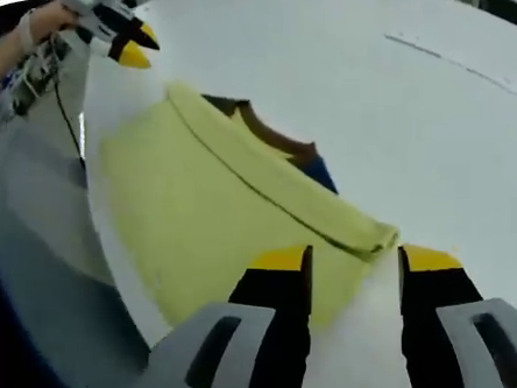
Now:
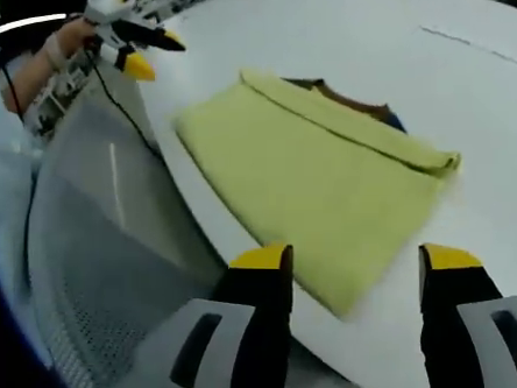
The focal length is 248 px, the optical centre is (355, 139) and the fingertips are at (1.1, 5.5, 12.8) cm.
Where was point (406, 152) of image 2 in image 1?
[327, 223]
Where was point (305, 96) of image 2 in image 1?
[222, 123]
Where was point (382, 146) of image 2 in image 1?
[298, 210]
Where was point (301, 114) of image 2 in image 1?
[212, 150]
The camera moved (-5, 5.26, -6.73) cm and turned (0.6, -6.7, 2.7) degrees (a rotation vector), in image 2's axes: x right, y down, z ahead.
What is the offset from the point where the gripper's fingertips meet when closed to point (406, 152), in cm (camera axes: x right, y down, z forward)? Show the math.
Same point in image 1: (327, 223)
Lens distortion: small
Corrected for the turn = (327, 223) rotated by (-0.6, 6.7, -2.7) degrees = (360, 226)
Parallax in y = 226 - 152 = 74 px
Pixels from centre = 226 - 139 = 87 px
Depth = (focal length · move down - pixels from centre · move ahead) / parallax = (248 · 5.26 - 87 · (-6.73)) / 74 = (1304.48 - (-585.51)) / 74 = 1889.99 / 74 = 25.5 cm
Right of the camera ≈ 5.4 cm
Down from the camera ≈ 1.3 cm
Offset = (right, down, depth) - fingertips = (5.4, 1.3, 25.5) - (1.1, 5.5, 12.8) = (4.3, -4.2, 12.7) cm
Would the fingertips close on that exact spot? no
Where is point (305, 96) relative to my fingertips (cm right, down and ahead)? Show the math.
Same point in image 1: (222, 123)
Lens distortion: too large to triangulate
Depth by eye ≈ 33.6 cm
Right of the camera ≈ -6.9 cm
Down from the camera ≈ -6.0 cm
Offset = (right, down, depth) - fingertips = (-6.9, -6.0, 33.6) - (1.1, 5.5, 12.8) = (-8.0, -11.5, 20.8) cm
Would the fingertips close on that exact spot? no
